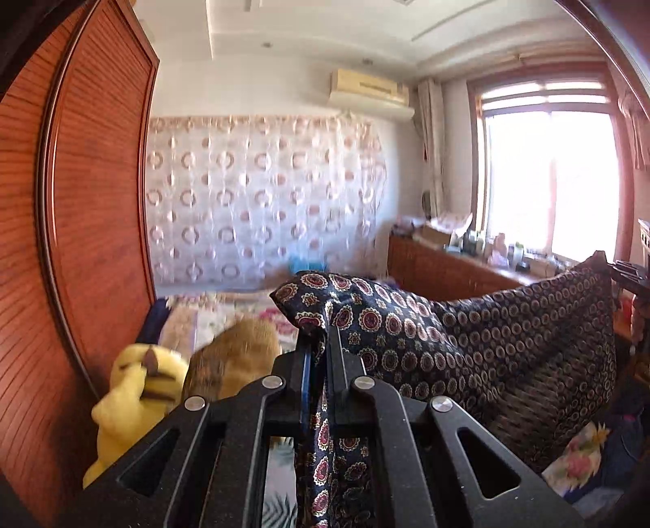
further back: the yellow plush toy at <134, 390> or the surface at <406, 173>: the surface at <406, 173>
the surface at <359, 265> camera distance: 2.51 m
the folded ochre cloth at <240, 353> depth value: 0.48 m
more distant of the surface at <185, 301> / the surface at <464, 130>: the surface at <464, 130>
